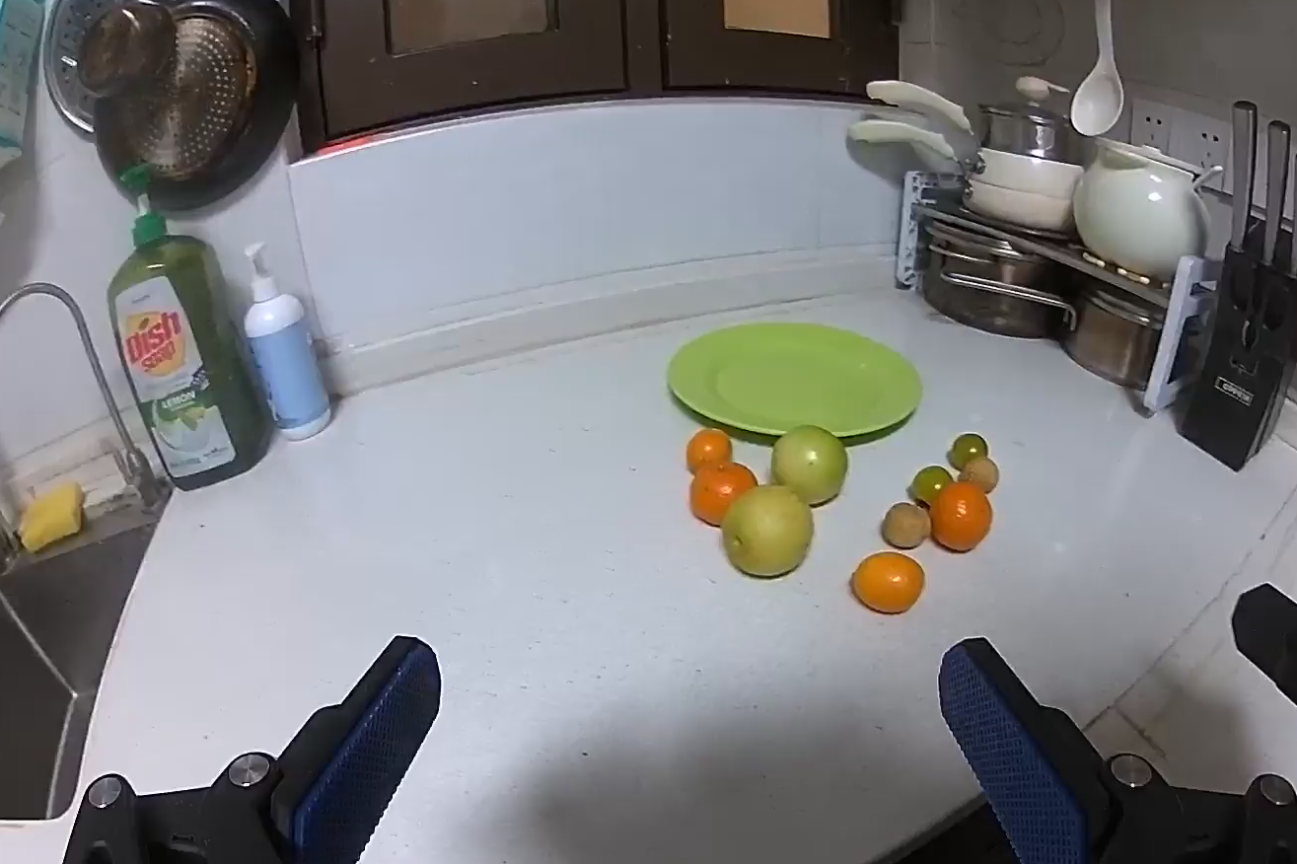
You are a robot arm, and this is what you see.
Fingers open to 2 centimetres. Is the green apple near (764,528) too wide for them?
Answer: Yes.
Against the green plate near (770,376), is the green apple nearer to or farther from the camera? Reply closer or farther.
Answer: Closer.
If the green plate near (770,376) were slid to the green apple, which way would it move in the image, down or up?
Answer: Down.
